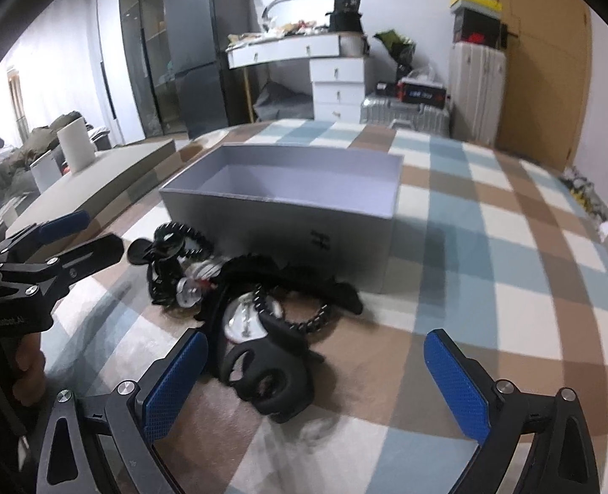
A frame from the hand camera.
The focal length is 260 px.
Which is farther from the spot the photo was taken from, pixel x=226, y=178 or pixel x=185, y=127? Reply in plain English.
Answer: Pixel x=185, y=127 is deeper.
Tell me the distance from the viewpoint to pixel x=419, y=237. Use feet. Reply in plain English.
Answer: Close to 0.7 ft.
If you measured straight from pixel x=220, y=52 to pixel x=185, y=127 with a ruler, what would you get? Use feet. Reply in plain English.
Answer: 3.0 ft or so.
